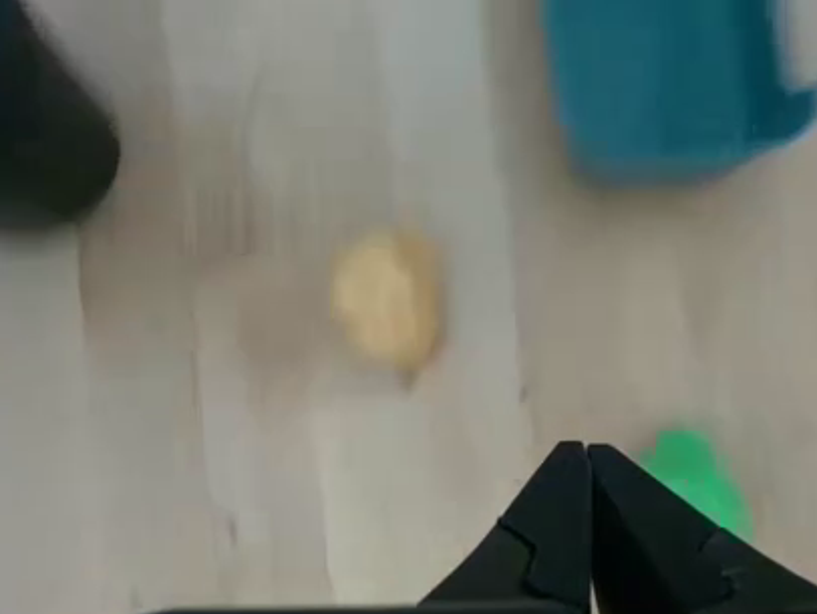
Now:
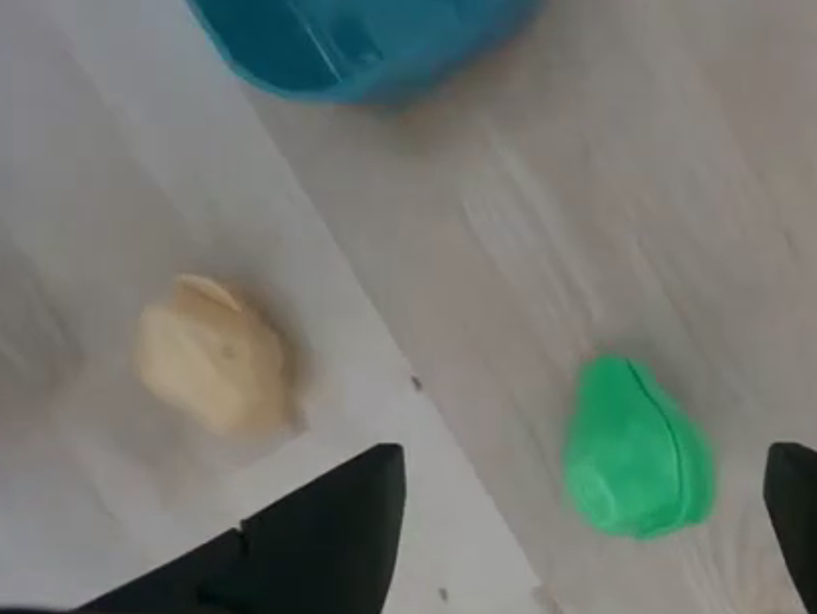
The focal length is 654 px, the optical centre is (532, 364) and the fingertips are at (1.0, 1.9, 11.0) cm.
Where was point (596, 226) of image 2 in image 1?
[707, 335]
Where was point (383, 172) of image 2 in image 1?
[569, 227]
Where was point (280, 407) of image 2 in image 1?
[405, 364]
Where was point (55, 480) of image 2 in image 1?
[164, 340]
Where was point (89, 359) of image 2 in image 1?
[259, 254]
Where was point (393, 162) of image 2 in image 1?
[580, 223]
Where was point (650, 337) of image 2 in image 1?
[716, 429]
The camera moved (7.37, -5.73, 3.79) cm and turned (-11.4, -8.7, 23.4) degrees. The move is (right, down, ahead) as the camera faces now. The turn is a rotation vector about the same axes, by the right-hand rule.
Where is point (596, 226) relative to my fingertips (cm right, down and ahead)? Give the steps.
Same point in image 1: (707, 335)
Lens distortion: small
Corrected for the turn = (707, 335) rotated by (11.4, 8.7, -23.4) degrees = (769, 104)
Disparity in x = 769 - 596 = 173 px
Pixels from centre = 769 - 532 = 237 px
Depth = (focal length * move right - pixels from centre * move ahead) / disparity = (654 * 7.37 - 237 * 3.79) / 173 = (4819.98 - 898.23) / 173 = 3921.75 / 173 = 22.7 cm
Right of the camera = (x - centre x) * depth / focal length = (596 - 532) * 22.7 / 654 = 2.2 cm
Down from the camera = (y - centre y) * depth / focal length = (226 - 364) * 22.7 / 654 = -4.8 cm
Offset = (right, down, depth) - fingertips = (2.2, -4.8, 22.7) - (1.0, 1.9, 11.0) = (1.2, -6.7, 11.7) cm
Between the fingers? no
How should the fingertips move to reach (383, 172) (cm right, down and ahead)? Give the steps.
Same point in image 1: (569, 227)
Lens distortion: small
Corrected for the turn = (569, 227) rotated by (11.4, 8.7, -23.4) degrees = (583, 59)
Disparity in x = 583 - 383 = 200 px
Pixels from centre = 583 - 532 = 51 px
Depth = (focal length * move right - pixels from centre * move ahead) / disparity = (654 * 7.37 - 51 * 3.79) / 200 = (4819.98 - 193.29) / 200 = 4626.69 / 200 = 23.1 cm
Right of the camera = (x - centre x) * depth / focal length = (383 - 532) * 23.1 / 654 = -5.3 cm
Down from the camera = (y - centre y) * depth / focal length = (172 - 364) * 23.1 / 654 = -6.8 cm
Offset = (right, down, depth) - fingertips = (-5.3, -6.8, 23.1) - (1.0, 1.9, 11.0) = (-6.3, -8.7, 12.1) cm
Between the fingers? no
